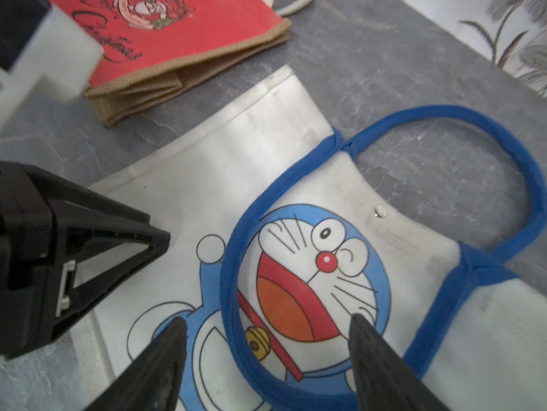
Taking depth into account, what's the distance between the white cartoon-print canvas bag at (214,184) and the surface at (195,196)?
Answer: 0.8 in
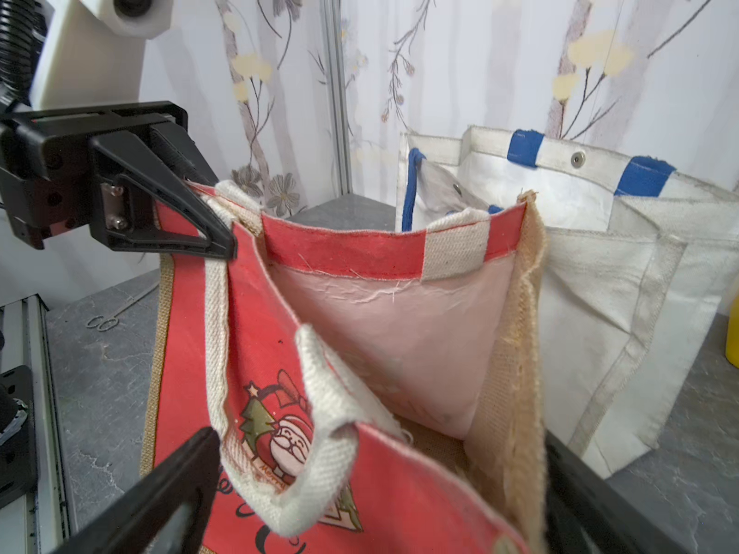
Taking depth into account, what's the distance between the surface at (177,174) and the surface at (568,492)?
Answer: 8.7 in
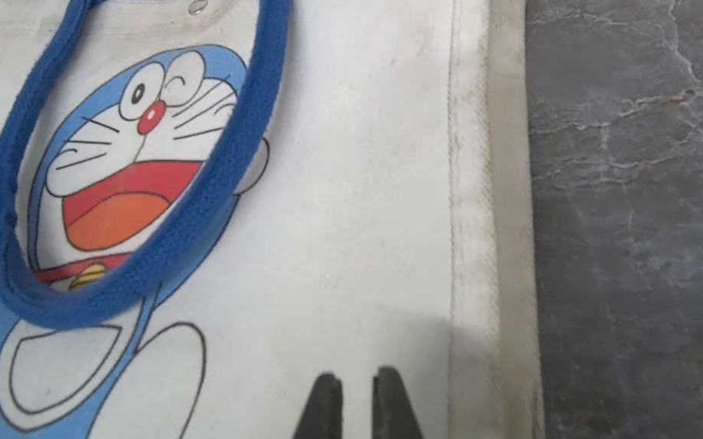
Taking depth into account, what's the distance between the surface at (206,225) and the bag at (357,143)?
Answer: 2.2 in
